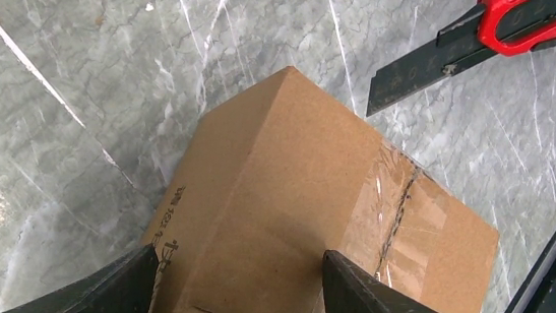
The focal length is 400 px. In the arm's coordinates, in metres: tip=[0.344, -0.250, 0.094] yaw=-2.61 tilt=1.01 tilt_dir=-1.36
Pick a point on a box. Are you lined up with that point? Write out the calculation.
Box: at (285, 179)
Going straight down, the gripper lands at: (237, 257)
Error right in the image ~ 0.011 m
Error up in the image ~ 0.028 m
Image right, in the arm's axes = (cos(yaw), sin(yaw)) = (cos(-2.61), sin(-2.61)) = (-0.862, -0.507)
Image up, in the arm's axes = (-sin(yaw), cos(yaw)) = (0.507, -0.862)
Move = error right * image right + error up * image up = 0.011 * (-0.862, -0.507) + 0.028 * (0.507, -0.862) = (0.005, -0.030) m
Goal = tip + move = (0.344, -0.250) + (0.005, -0.030) = (0.349, -0.280) m
Distance to move = sqrt(0.005**2 + (-0.030)**2) = 0.030 m
Lined up (within 0.02 m)? 0.030 >= 0.02, so no
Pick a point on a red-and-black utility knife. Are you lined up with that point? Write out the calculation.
Red-and-black utility knife: at (526, 11)
Going straight down, the gripper lands at: (237, 257)
Error right in the image ~ 0.086 m
Error up in the image ~ 0.089 m
Image right, in the arm's axes = (cos(yaw), sin(yaw)) = (cos(-2.61), sin(-2.61)) = (-0.862, -0.507)
Image up, in the arm's axes = (-sin(yaw), cos(yaw)) = (0.507, -0.862)
Move = error right * image right + error up * image up = 0.086 * (-0.862, -0.507) + 0.089 * (0.507, -0.862) = (-0.029, -0.120) m
Goal = tip + move = (0.344, -0.250) + (-0.029, -0.120) = (0.315, -0.370) m
Distance to move = sqrt((-0.029)**2 + (-0.120)**2) = 0.123 m
Lined up (within 0.02 m)? 0.123 >= 0.02, so no
